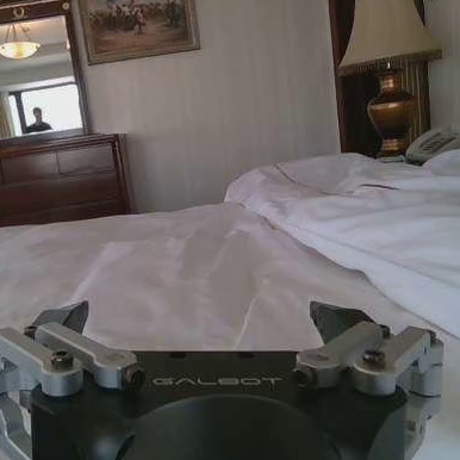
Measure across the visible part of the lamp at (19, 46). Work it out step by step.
Actual span ≈ 21.4 cm
Endpoints: (5, 36), (31, 54)
Span in the image = sqrt((31 - 5)^2 + (54 - 36)^2) = 32 px
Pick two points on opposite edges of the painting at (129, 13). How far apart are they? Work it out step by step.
Actual span ≈ 77.3 cm
Endpoints: (82, 20), (193, 4)
Span in the image = sqrt((193 - 82)^2 + (20 - 4)^2) = 112 px
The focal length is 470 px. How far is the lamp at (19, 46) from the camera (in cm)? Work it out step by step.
Depth = focal length * actual span / span in the image = 470 * 21.4 / 32 = 314.3 cm
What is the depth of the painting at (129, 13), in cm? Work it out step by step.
Depth = focal length * actual span / span in the image = 470 * 77.3 / 112 = 324.4 cm
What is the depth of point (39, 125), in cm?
328.4
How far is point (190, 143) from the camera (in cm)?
336.3
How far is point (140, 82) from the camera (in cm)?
329.2
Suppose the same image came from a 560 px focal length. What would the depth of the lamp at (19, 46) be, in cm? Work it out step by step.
Depth = focal length * actual span / span in the image = 560 * 21.4 / 32 = 374.5 cm
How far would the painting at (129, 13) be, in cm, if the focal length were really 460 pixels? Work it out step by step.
Depth = focal length * actual span / span in the image = 460 * 77.3 / 112 = 317.5 cm
